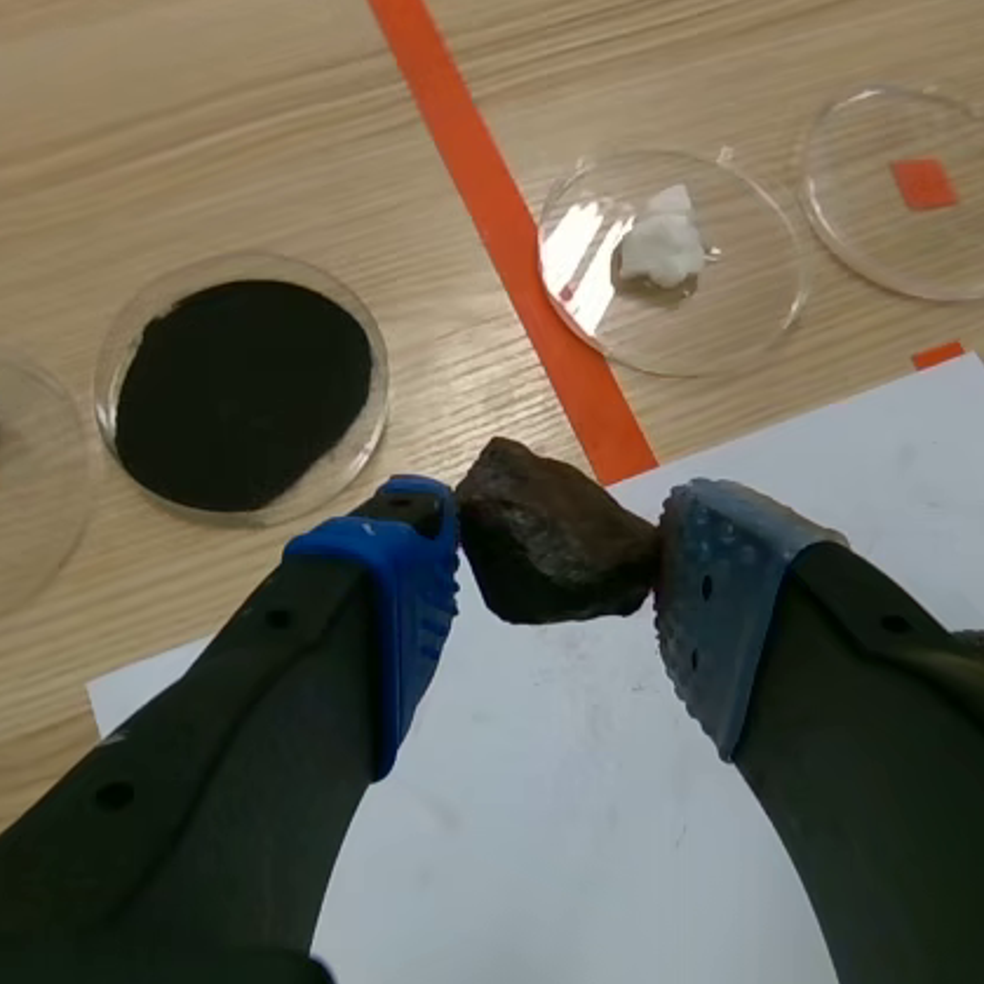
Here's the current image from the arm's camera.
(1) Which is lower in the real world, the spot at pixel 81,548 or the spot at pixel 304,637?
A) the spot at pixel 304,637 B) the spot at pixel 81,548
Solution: B
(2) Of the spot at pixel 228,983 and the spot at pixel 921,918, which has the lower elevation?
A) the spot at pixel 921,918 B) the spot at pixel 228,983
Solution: A
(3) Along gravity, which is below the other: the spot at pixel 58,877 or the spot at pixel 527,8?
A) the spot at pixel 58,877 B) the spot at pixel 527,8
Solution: B
